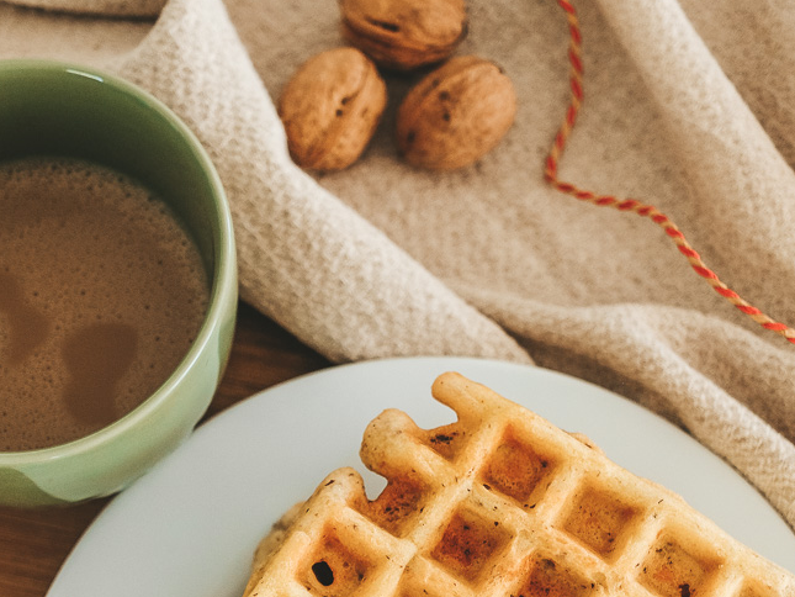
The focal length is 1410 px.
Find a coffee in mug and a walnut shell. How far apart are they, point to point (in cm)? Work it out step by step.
Coffee in mug: pixel (35, 300), depth ≈ 37.3 cm
Walnut shell: pixel (403, 19), depth ≈ 42.7 cm
Gap in the image plane ≈ 13.6 cm
Depth gap = 42.7 − 37.3 = 5.4 cm
Total distance = √(gap in the image plane² + depth gap²) = √(13.6² + 5.4²) = 14.6 cm
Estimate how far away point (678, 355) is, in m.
0.425
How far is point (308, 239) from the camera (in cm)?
40.8
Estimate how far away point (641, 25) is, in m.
0.431
